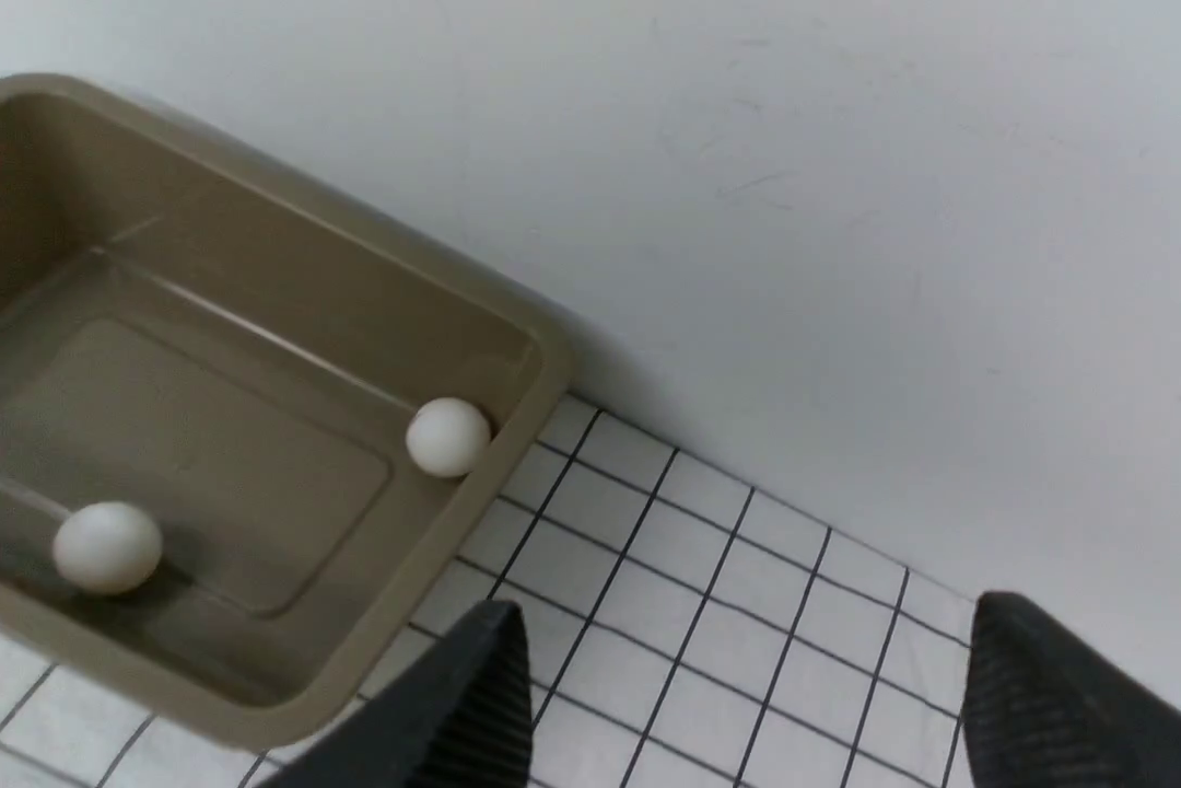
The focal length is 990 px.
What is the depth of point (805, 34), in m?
0.34
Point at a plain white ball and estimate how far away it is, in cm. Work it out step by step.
Location: (107, 545)
Endpoints: (107, 502), (107, 594)
Size in the image = 594 − 502 = 92 px
True size ≈ 3.9 cm
Distance from the camera = focal length × true size ÷ size in the image = 990 × 3.9 ÷ 92 = 42.0 cm
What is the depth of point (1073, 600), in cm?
51.3
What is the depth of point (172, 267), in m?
0.52
